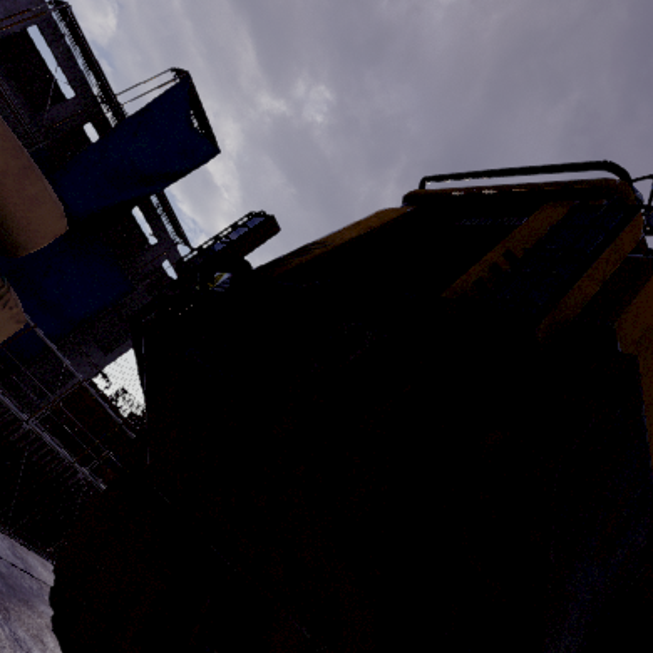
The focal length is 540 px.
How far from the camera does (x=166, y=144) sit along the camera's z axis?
29.6 meters

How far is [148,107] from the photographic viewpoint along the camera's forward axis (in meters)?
28.4

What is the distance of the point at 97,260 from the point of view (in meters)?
29.5

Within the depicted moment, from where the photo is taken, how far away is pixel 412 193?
2959mm

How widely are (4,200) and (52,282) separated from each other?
1169 inches

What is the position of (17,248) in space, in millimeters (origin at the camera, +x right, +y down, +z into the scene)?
(-658, -155, 1309)

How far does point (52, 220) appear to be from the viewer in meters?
1.34

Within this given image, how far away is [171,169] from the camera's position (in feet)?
99.2

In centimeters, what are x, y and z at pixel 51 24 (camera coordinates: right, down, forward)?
(-1139, -1262, 2671)

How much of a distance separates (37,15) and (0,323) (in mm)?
28374

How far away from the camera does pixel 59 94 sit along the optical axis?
3151cm

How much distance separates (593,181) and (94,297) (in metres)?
30.6

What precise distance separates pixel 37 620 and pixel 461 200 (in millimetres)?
3858

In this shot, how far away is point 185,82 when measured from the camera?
96.5 feet

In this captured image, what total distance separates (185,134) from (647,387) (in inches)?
1222

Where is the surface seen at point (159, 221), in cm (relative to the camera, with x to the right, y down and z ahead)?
(-901, -559, 3296)

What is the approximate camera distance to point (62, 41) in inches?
1008
